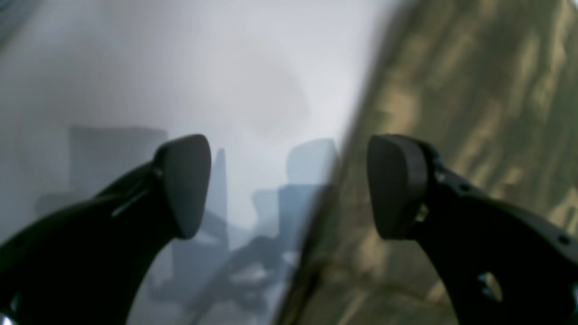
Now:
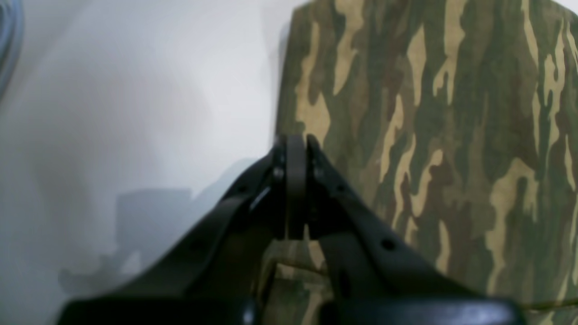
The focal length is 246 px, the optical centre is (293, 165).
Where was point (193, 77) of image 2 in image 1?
[246, 34]
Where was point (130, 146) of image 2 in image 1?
[157, 110]
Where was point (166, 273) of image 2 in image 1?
on the gripper
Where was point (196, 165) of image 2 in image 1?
[237, 146]
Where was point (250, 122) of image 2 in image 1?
[308, 103]
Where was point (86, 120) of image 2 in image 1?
[101, 68]
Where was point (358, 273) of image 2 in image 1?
on the gripper
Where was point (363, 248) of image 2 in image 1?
on the gripper
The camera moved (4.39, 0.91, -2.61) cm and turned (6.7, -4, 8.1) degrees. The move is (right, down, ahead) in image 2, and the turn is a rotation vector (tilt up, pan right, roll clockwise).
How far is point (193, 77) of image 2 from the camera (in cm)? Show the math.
Same point in image 1: (246, 34)
Lens distortion: small
Without the rotation = (246, 34) rotated by (-6.7, 4, -8.1) degrees = (251, 76)
Parallax in x = 251 − 193 = 58 px
Pixels from centre = 251 − 293 = -42 px
Depth = (focal length × move right − pixels from centre × move ahead) / parallax = (246 × 4.39 − (-42) × (-2.61)) / 58 = (1079.94 − 109.62) / 58 = 970.32 / 58 = 16.7 cm
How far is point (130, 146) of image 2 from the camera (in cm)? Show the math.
Same point in image 1: (157, 110)
Lens distortion: small
Without the rotation = (157, 110) rotated by (-6.7, 4, -8.1) degrees = (176, 158)
Parallax in x = 176 − 130 = 46 px
Pixels from centre = 176 − 293 = -117 px
Depth = (focal length × move right − pixels from centre × move ahead) / parallax = (246 × 4.39 − (-117) × (-2.61)) / 46 = (1079.94 − 305.37) / 46 = 774.57 / 46 = 16.8 cm
